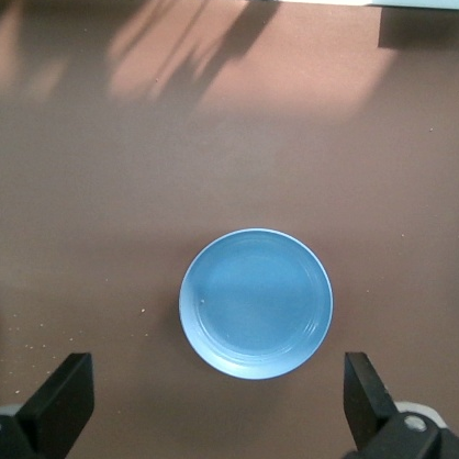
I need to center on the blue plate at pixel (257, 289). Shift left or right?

It's right for the blue plate at pixel (257, 289).

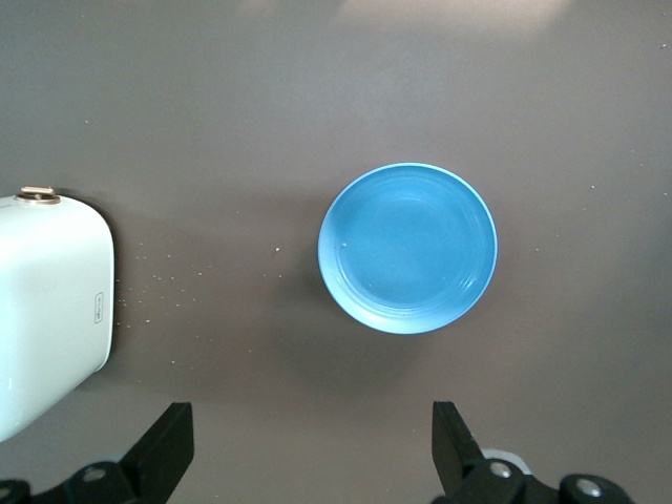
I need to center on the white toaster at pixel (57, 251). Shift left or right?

It's left for the white toaster at pixel (57, 251).

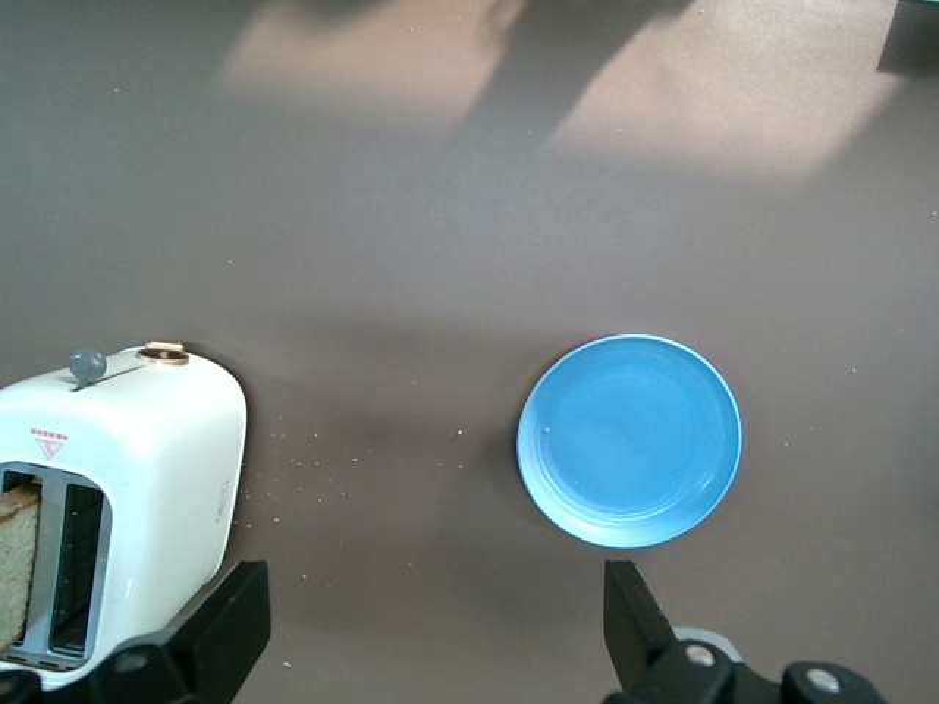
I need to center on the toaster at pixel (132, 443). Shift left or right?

It's left for the toaster at pixel (132, 443).

